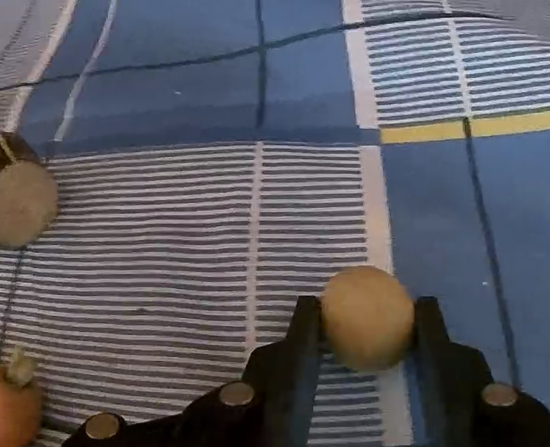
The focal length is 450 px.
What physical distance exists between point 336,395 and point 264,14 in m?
0.15

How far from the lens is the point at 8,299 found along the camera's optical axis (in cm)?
14.7

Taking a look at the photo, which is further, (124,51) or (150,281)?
(124,51)

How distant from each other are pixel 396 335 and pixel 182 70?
150 mm

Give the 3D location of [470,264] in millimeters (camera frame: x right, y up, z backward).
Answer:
(61, -14, -131)

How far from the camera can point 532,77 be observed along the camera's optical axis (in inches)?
5.41

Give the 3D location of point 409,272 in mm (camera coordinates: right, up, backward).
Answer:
(41, -16, -133)

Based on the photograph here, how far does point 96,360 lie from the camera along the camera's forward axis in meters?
0.13

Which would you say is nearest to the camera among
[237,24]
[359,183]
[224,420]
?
[224,420]

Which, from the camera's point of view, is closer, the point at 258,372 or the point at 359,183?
the point at 258,372

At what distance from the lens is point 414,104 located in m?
0.16

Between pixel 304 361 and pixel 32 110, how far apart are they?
0.19m

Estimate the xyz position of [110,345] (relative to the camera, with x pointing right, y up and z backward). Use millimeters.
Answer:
(-54, -39, -134)

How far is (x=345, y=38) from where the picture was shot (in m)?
0.17

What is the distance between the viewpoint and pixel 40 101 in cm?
19.8

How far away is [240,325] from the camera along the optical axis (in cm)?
13.2

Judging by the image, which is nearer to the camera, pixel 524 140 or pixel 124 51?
pixel 524 140

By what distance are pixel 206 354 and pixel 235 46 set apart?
131 millimetres

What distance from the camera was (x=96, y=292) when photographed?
14.4cm

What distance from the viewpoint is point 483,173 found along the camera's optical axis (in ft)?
0.48

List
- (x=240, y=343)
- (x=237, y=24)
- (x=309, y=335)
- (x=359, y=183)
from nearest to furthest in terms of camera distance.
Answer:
(x=309, y=335), (x=240, y=343), (x=359, y=183), (x=237, y=24)

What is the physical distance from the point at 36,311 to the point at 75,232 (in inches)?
1.30

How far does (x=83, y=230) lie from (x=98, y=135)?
45 millimetres
